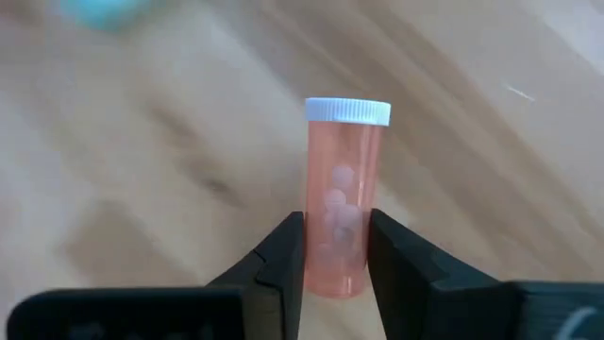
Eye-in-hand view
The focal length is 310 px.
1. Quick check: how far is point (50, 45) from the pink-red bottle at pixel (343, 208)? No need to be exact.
155 mm.
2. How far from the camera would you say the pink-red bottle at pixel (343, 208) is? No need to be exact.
89 mm.
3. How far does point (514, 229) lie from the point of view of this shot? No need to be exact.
119 mm.
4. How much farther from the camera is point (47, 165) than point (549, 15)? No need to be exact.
28 mm.
